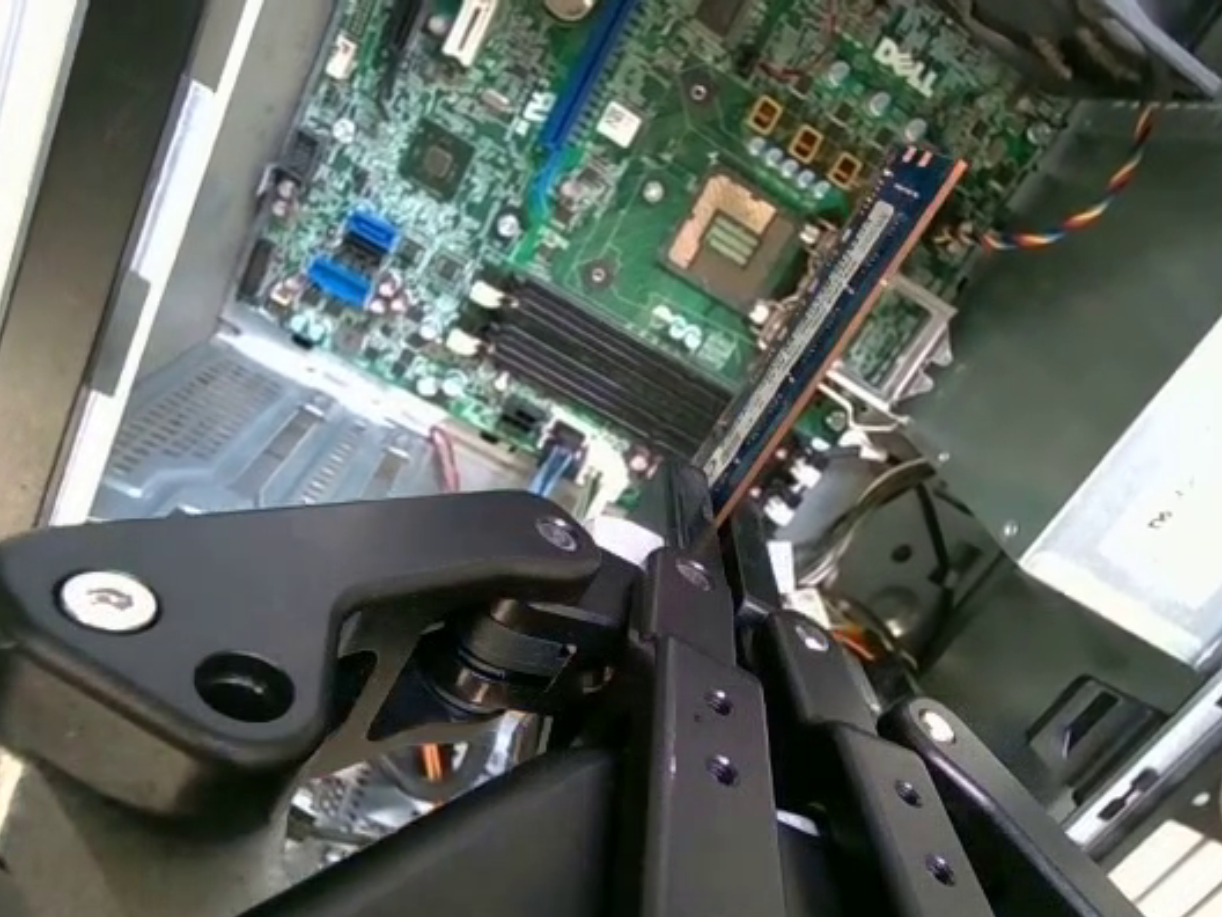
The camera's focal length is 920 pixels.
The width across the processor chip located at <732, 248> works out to 0.045 meters.
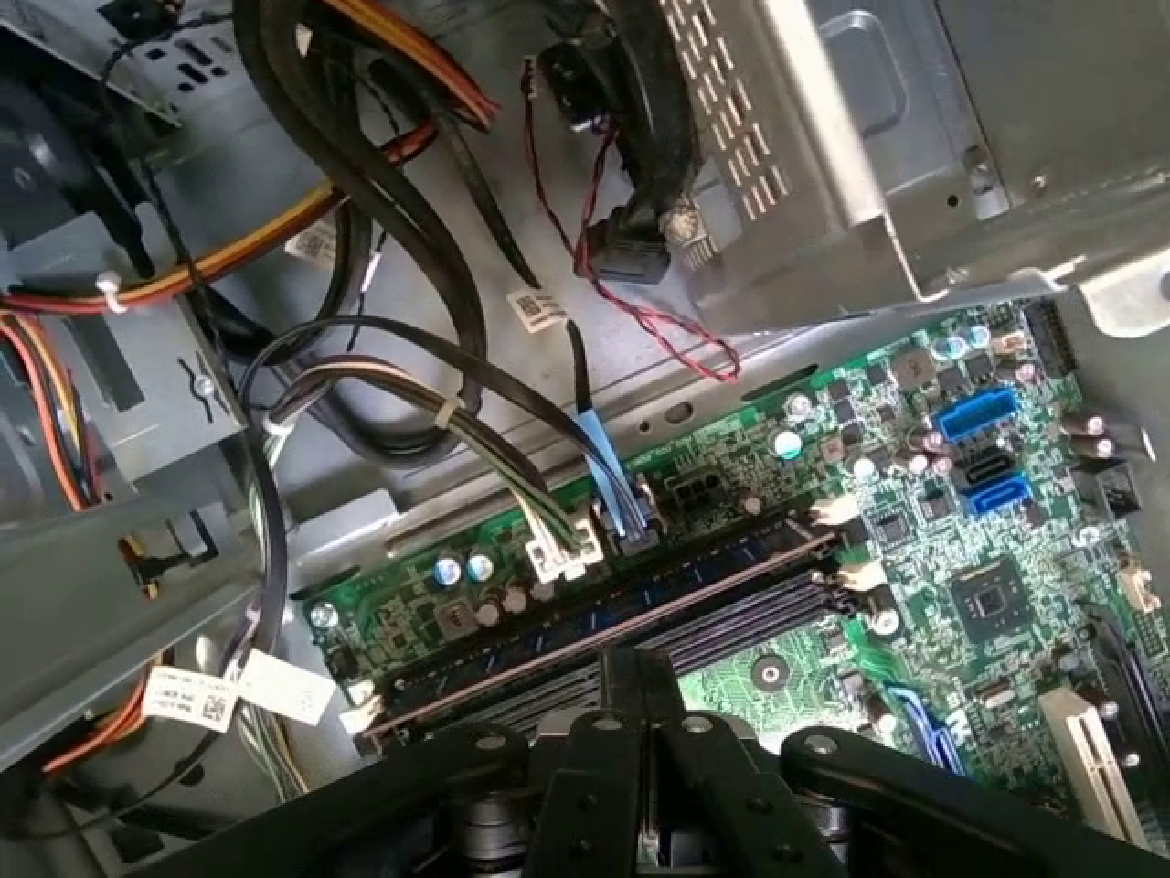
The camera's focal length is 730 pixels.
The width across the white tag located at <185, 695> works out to 0.013 meters.
